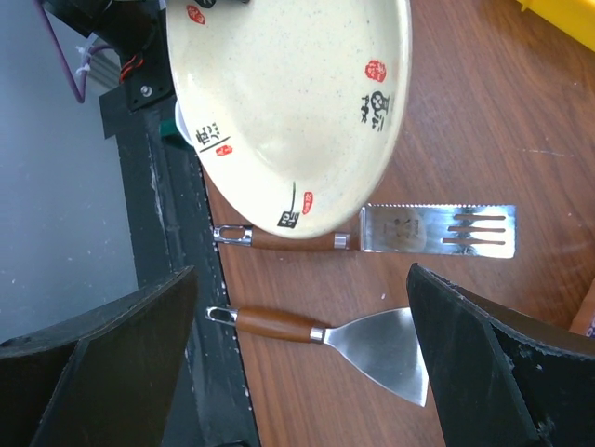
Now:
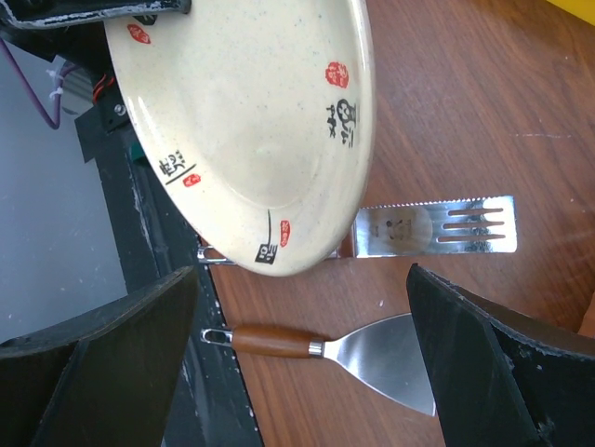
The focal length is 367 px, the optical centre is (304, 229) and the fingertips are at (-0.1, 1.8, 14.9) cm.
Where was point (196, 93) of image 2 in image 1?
[241, 73]
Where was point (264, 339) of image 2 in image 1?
[267, 321]
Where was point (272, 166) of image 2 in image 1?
[304, 143]
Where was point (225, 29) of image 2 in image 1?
[280, 21]
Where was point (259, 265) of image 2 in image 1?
[281, 229]
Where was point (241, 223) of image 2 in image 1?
[266, 192]
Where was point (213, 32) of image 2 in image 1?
[268, 22]
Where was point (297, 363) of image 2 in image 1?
[297, 347]
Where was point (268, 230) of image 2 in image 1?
[291, 199]
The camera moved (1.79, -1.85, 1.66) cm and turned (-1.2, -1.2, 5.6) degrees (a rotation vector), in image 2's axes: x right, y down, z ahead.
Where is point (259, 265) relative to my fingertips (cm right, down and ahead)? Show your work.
In image 1: (281, 229)
Lens distortion: small
With the camera's turn undone = (281, 229) rotated by (1.2, 1.2, -5.6) degrees = (288, 223)
Shift in y = 223 - 265 = -42 px
Pixels from centre = 223 - 229 = -6 px
Depth = (focal length · move down - pixels from centre · move ahead) / shift = (367 · (-1.85) - (-6) · 1.66) / (-42) = (-678.95 - (-9.96)) / (-42) = -668.99 / (-42) = 15.9 cm
Right of the camera = (x - centre x) · depth / focal length = (259 - 304) · 15.9 / 367 = -1.9 cm
Down from the camera = (y - centre y) · depth / focal length = (265 - 229) · 15.9 / 367 = 1.6 cm
Offset = (right, down, depth) - fingertips = (-1.9, 1.6, 15.9) - (-0.1, 1.8, 14.9) = (-1.8, -0.2, 1.0) cm
Would the fingertips close on that exact spot? maybe
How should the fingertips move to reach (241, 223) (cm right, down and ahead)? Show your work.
In image 1: (266, 192)
Lens distortion: small
With the camera's turn undone = (266, 192) rotated by (1.2, 1.2, -5.6) degrees = (270, 188)
Shift in y = 188 - 223 = -35 px
Pixels from centre = 188 - 229 = -41 px
Depth = (focal length · move down - pixels from centre · move ahead) / shift = (367 · (-1.85) - (-41) · 1.66) / (-35) = (-678.95 - (-68.06)) / (-35) = -610.89 / (-35) = 17.5 cm
Right of the camera = (x - centre x) · depth / focal length = (241 - 304) · 17.5 / 367 = -3.0 cm
Down from the camera = (y - centre y) · depth / focal length = (223 - 229) · 17.5 / 367 = -0.3 cm
Offset = (right, down, depth) - fingertips = (-3.0, -0.3, 17.5) - (-0.1, 1.8, 14.9) = (-2.9, -2.1, 2.6) cm
Would the fingertips close on that exact spot? no
